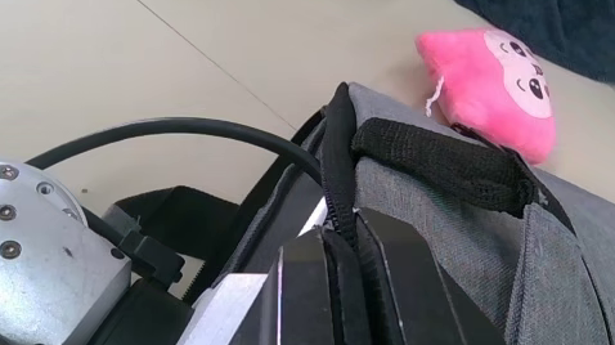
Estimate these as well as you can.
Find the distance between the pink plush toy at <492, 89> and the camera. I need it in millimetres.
295 mm
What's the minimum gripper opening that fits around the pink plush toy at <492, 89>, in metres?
0.091 m
